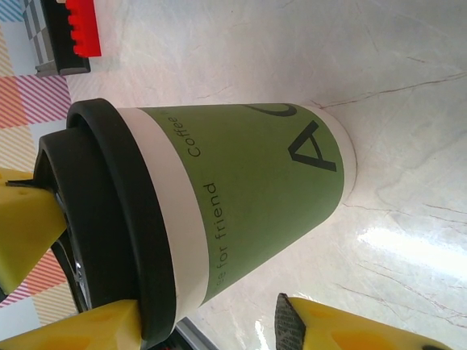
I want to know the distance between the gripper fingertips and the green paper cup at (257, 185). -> 4.3 cm
